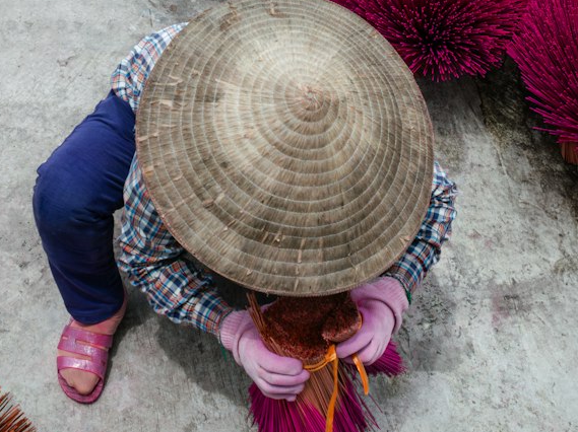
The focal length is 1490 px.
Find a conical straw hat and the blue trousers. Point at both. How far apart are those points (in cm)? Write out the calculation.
Conical straw hat: pixel (285, 144), depth ≈ 202.8 cm
Blue trousers: pixel (86, 211), depth ≈ 239.0 cm
Offset across the image ≈ 30.9 cm
Depth offset = 239.0 − 202.8 = 36.2 cm
Straight-line distance = √(offset across the image² + depth offset²) = √(30.9² + 36.2²) = 47.6 cm
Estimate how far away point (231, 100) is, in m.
2.090
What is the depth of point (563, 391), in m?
2.546
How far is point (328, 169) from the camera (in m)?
2.025
